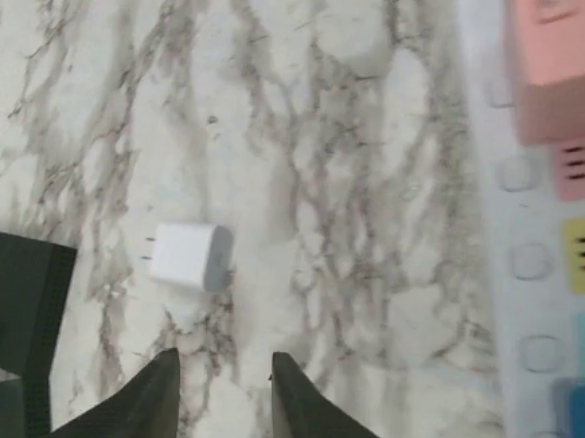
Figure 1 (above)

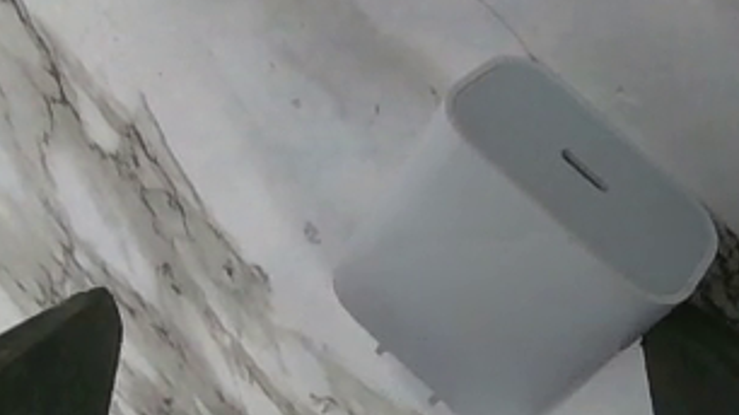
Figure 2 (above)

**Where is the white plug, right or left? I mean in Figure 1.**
Left

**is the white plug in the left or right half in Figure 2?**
Right

